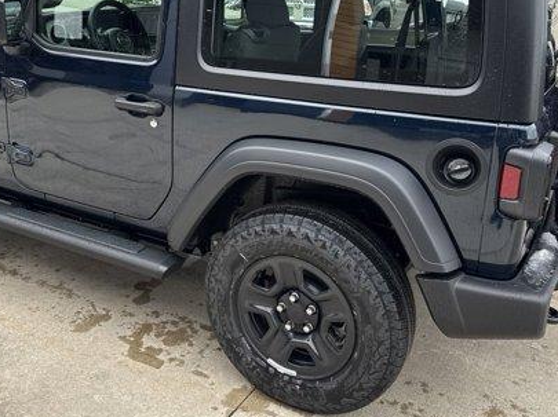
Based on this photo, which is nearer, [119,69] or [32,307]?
[119,69]

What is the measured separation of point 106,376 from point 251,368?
1.99ft

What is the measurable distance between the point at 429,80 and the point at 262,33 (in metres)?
0.65

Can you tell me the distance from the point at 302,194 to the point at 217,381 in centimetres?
86

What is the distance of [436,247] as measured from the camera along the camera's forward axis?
2.15 meters

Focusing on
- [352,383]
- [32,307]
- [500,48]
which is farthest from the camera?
[32,307]

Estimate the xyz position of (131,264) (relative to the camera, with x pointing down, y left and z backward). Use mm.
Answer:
(234, 615, -2735)

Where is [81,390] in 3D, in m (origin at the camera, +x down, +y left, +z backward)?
(0.72, 0.78, -2.62)

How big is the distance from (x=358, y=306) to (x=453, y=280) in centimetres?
33

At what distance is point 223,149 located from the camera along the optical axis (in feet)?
8.06

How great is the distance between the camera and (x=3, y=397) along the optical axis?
8.38ft

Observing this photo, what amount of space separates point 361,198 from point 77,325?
150 centimetres

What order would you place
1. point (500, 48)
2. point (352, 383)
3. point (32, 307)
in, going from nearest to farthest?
point (500, 48) → point (352, 383) → point (32, 307)

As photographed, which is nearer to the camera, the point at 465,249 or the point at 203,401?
the point at 465,249

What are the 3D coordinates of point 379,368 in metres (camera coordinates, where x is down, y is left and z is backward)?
(0.55, -0.35, -2.35)

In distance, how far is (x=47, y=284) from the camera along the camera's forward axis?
11.1 ft

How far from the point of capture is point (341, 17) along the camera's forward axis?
2.22 m

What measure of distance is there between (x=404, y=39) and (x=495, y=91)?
0.35 metres

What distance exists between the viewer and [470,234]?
7.10ft

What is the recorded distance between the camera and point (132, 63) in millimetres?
2595

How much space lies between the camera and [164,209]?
107 inches

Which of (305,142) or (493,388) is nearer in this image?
(305,142)

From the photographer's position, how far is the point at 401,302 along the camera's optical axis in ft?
7.53
